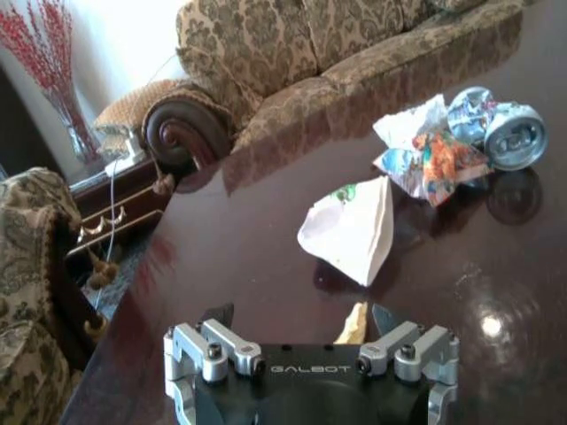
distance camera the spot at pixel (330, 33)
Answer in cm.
161.9 cm
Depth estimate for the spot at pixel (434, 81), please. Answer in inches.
24.6 in
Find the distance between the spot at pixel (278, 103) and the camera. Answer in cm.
133.9 cm
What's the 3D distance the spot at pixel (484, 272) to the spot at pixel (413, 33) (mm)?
1393 mm
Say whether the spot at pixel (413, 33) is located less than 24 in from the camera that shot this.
no
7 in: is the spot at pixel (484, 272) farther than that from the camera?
yes
